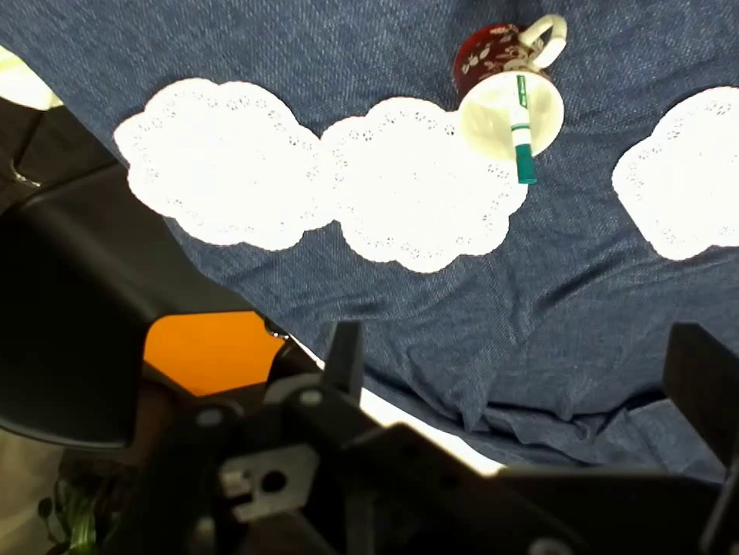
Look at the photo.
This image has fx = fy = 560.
The marker located at 521,131 sits 49.8 centimeters from the camera.
Out of the point at 687,388 and the point at 30,141, the one further from the camera is the point at 30,141.
From the lens, the point at 170,147 is about 64.1 centimeters away.
